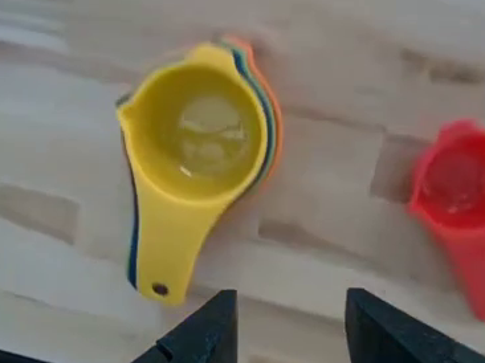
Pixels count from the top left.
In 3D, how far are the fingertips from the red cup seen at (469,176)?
It measures 7.8 inches.
